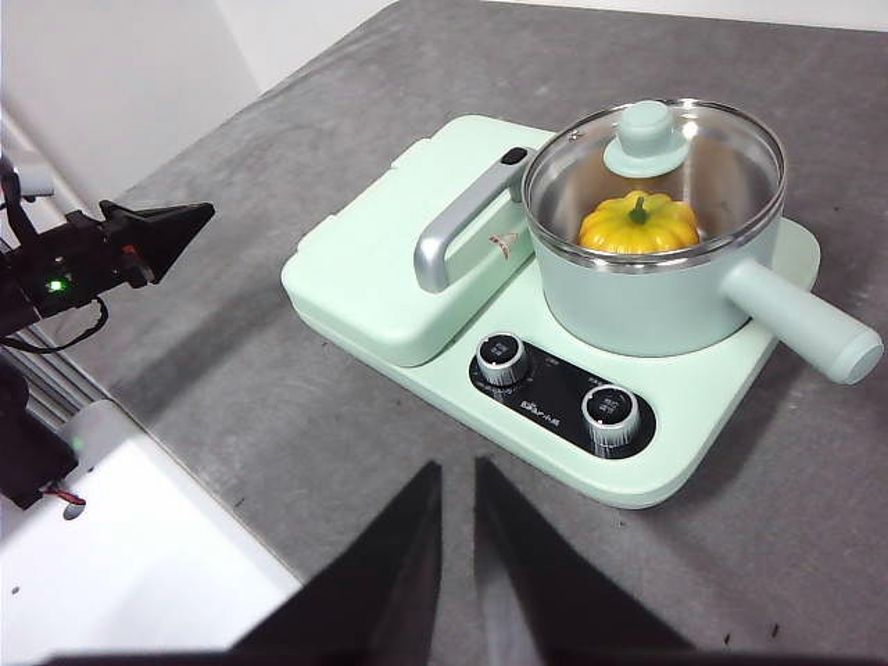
### Which direction, left or right, is a sideways-moving arm going if it passes over the knob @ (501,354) before the yellow pumpkin?
A) left
B) right
B

### Assuming the lens faces south, is the knob east or west of the lid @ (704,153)?
A) east
B) west
A

### Which of the lid or the knob would need the larger backdrop to be photographed in full?
A) the knob
B) the lid
B

### If the lid and the knob were each laid flat in a case, which would need the longer case, the lid or the knob?
A) the knob
B) the lid
B

